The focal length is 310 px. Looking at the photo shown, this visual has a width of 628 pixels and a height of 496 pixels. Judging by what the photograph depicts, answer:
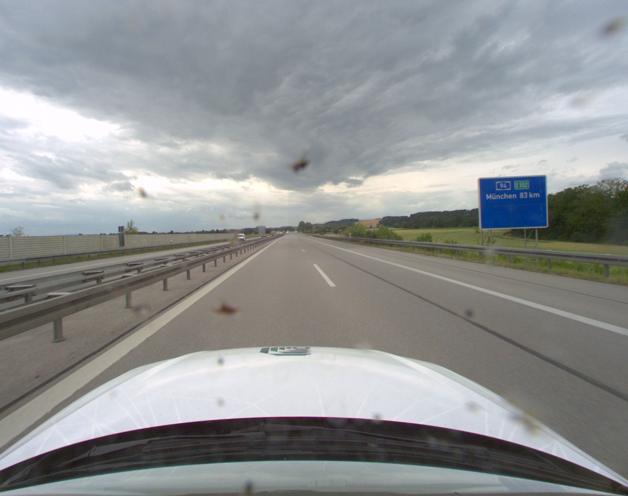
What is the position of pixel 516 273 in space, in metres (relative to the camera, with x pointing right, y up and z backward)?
(6.76, -0.82, -11.31)

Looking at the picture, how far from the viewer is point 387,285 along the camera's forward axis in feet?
29.0

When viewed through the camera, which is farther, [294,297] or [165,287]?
[165,287]

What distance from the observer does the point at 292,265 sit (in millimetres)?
14032

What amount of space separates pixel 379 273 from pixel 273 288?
461 cm

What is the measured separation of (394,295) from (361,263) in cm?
736

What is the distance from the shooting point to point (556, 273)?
11.2m

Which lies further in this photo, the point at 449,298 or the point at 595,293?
the point at 595,293

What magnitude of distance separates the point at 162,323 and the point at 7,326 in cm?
213

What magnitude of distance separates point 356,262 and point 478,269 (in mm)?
5040

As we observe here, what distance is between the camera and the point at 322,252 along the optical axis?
22.7 m

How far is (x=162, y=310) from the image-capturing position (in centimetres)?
590

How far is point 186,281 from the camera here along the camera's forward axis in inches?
372

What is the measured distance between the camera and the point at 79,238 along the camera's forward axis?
2605 centimetres

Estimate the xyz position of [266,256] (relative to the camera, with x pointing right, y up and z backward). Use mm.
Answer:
(-3139, -516, -19572)

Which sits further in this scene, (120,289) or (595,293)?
(595,293)

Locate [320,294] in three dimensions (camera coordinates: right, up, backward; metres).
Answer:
(0.12, -1.10, -7.62)

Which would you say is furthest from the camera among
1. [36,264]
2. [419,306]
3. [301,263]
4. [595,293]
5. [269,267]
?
[36,264]

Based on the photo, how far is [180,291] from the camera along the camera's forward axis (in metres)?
7.91

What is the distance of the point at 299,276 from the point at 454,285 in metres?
4.58

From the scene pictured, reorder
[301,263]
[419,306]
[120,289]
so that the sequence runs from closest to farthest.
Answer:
[120,289], [419,306], [301,263]

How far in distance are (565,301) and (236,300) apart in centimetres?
686

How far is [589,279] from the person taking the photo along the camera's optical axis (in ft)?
32.7
